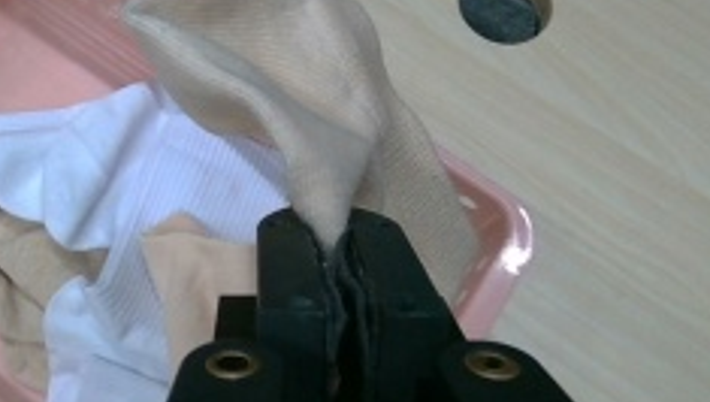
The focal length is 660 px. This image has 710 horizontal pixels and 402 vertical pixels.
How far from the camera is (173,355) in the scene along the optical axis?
0.861 ft

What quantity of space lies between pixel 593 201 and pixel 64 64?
0.901 ft

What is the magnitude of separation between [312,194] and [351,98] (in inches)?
1.21

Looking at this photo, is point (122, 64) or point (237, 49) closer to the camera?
point (237, 49)

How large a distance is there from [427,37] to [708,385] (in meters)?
0.21

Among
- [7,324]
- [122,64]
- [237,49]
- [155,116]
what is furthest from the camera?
[122,64]

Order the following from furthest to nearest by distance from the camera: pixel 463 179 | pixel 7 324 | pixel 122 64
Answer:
1. pixel 122 64
2. pixel 7 324
3. pixel 463 179

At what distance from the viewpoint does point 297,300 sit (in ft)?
0.27

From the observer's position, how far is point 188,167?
0.29 metres

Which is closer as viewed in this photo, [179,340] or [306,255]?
[306,255]

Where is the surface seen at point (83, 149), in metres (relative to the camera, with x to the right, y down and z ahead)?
(-0.119, -0.023, 0.275)

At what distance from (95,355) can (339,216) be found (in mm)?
200

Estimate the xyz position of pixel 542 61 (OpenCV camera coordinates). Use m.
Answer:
(0.095, -0.071, 0.357)

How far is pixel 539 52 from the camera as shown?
14.10 inches

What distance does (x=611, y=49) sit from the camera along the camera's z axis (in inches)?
14.30

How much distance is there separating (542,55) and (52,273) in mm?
265

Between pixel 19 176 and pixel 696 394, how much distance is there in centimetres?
31.8

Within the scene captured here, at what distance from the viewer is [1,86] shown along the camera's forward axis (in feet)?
1.05

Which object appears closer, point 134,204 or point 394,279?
point 394,279

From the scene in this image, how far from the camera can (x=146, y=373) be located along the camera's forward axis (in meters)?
0.27

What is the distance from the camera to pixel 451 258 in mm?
168

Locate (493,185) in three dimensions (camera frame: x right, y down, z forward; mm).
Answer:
(49, -5, 245)

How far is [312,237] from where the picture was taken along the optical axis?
0.346ft
